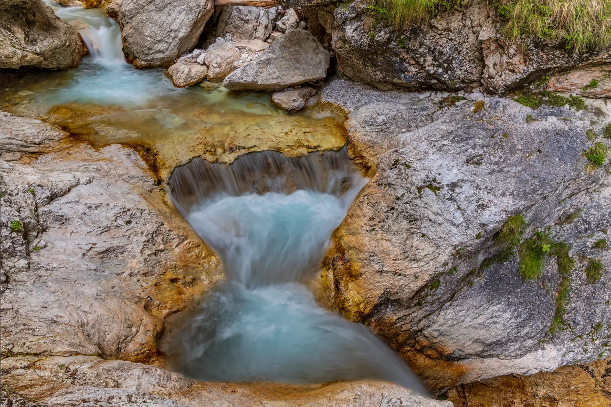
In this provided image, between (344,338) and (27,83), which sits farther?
(27,83)

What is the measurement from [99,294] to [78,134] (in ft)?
12.5

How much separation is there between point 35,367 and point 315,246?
403cm

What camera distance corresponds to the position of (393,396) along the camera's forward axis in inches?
153

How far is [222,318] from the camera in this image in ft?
17.6

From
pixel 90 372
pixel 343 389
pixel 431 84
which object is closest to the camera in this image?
pixel 90 372

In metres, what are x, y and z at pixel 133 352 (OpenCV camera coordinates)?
(-2.01, 1.75, 4.15)

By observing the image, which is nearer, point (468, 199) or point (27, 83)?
point (468, 199)

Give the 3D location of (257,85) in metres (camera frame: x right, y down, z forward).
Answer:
(-1.11, -2.75, 8.23)

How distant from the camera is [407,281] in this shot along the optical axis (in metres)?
5.11

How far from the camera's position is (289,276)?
238 inches

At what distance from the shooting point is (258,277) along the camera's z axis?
19.7 feet

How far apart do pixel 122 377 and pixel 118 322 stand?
3.17ft

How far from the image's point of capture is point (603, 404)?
213 inches

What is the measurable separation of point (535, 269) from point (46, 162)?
308 inches

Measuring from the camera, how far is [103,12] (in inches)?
420

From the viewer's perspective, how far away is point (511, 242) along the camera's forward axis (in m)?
5.16

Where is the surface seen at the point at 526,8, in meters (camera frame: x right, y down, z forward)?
(3.51, -3.09, 5.62)

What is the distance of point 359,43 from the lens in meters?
7.18

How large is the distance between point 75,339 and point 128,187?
2518 mm

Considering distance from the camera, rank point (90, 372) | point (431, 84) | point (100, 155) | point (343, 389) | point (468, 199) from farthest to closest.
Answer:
point (431, 84) → point (100, 155) → point (468, 199) → point (343, 389) → point (90, 372)

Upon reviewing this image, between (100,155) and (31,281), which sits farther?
(100,155)

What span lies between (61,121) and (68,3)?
6231 millimetres
